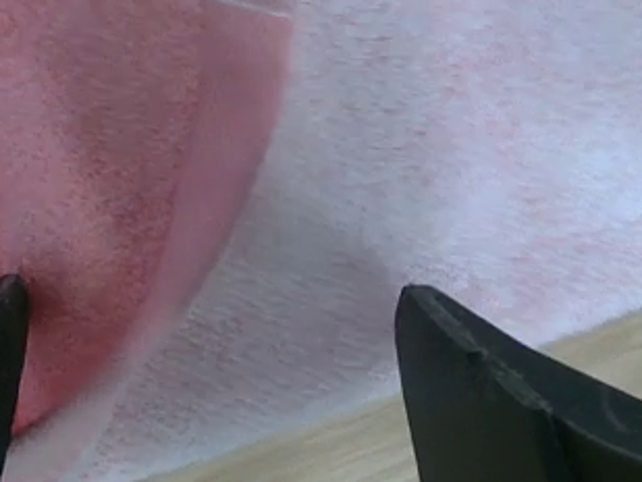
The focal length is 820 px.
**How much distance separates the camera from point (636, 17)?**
16.0 centimeters

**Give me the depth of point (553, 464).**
8.6 centimeters

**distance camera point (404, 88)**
15.4 centimeters

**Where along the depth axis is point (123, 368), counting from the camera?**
15.5 centimeters

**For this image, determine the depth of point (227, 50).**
14.4 centimeters

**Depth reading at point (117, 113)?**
14.2 centimeters

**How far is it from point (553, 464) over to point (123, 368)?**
9.2 centimeters

